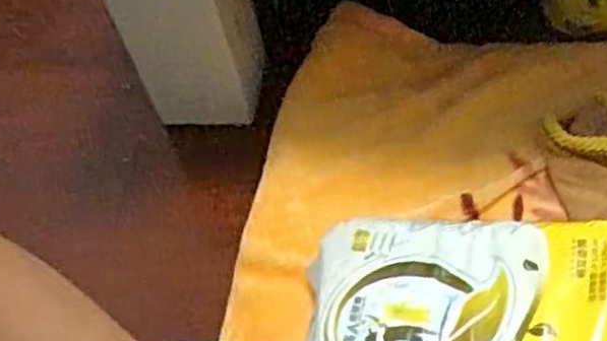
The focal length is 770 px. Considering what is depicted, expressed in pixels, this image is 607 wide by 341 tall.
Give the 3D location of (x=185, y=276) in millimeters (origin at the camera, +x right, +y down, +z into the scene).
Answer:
(-132, 122, 919)

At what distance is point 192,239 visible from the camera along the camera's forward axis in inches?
36.84

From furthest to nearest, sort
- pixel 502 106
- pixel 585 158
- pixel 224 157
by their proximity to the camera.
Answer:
pixel 224 157 → pixel 502 106 → pixel 585 158

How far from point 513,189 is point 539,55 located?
0.666 ft

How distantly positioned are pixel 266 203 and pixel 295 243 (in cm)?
6.4

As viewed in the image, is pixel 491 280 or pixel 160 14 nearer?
pixel 491 280

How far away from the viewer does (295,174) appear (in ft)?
2.88

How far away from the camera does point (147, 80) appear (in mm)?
1003

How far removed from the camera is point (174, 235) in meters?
0.94

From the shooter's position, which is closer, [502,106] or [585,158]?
[585,158]

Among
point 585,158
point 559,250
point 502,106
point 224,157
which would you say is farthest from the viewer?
point 224,157

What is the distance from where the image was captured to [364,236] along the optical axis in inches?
25.84

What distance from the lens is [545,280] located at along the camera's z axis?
569 millimetres

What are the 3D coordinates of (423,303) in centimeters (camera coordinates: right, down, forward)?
(9.3, 10.4, 59.0)

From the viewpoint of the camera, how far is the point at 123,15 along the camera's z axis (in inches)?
37.16

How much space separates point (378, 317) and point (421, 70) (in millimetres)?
427

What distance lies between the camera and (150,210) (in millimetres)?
946

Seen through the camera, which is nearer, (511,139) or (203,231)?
(511,139)

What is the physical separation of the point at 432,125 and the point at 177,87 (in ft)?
1.08

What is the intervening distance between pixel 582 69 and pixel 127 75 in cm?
56.8

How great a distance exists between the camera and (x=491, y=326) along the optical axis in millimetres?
559

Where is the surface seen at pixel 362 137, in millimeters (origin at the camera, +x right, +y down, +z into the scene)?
(69, -38, 895)

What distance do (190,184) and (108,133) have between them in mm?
122
